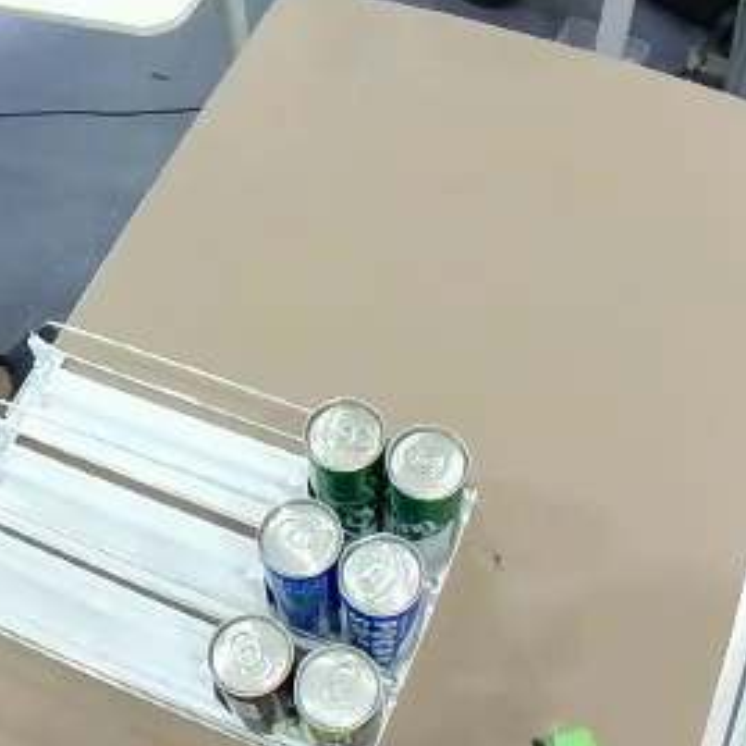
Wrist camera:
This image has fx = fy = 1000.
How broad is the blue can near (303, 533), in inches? Close to 1.6 inches.
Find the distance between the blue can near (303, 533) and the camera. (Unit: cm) It's 59.0 centimetres away.
